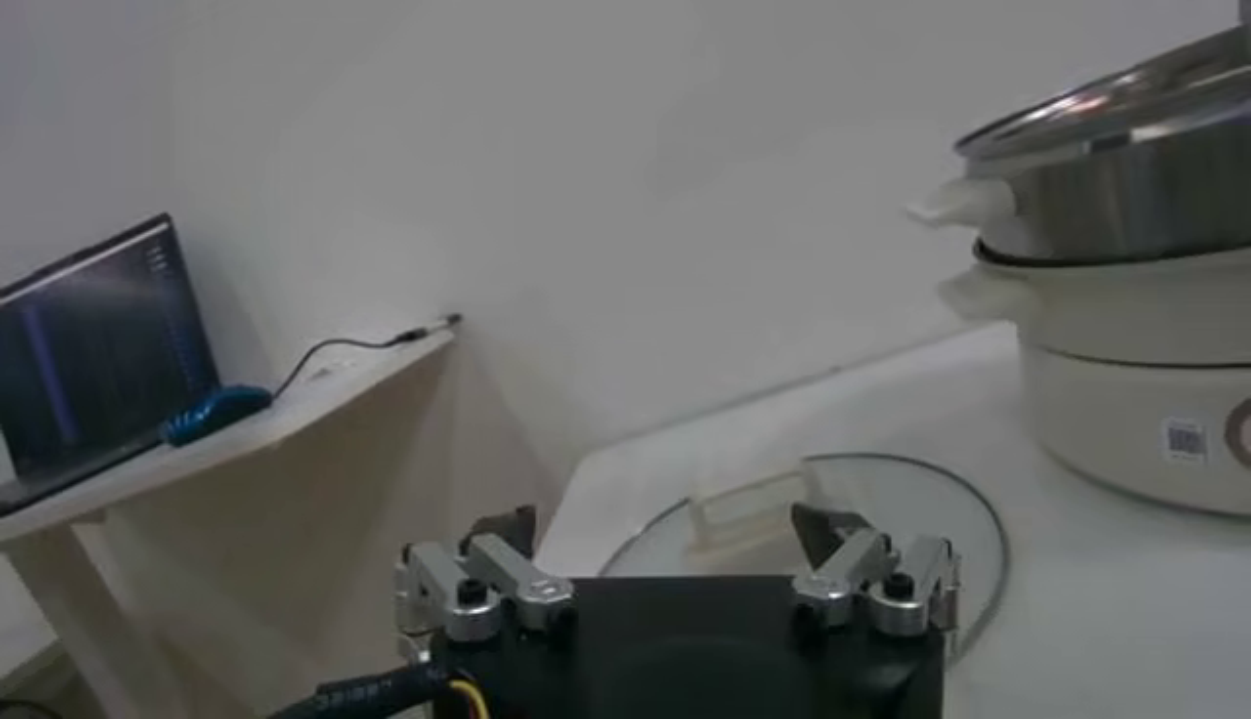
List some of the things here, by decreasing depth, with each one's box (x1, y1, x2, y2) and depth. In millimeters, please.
1. black laptop: [0, 215, 219, 516], 808 mm
2. blue computer mouse: [160, 385, 274, 447], 569 mm
3. glass pot lid: [956, 25, 1251, 160], 469 mm
4. glass pot lid: [602, 453, 1009, 643], 434 mm
5. white electric cooker: [909, 27, 1251, 516], 303 mm
6. stainless steel steamer pot: [911, 27, 1251, 266], 280 mm

